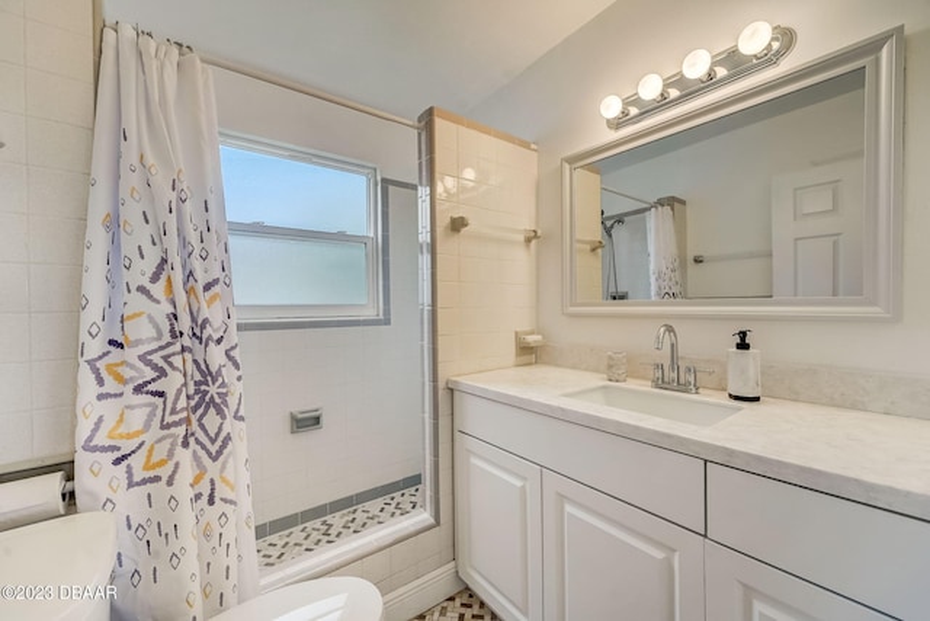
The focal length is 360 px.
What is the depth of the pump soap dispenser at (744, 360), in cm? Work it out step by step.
Edges: (744, 329), (744, 401)
True size ≈ 21.2 cm
Apparent size = 401 − 329 = 72 px
Depth = focal length × true size / apparent size = 360 × 21.2 / 72 = 106.0 cm
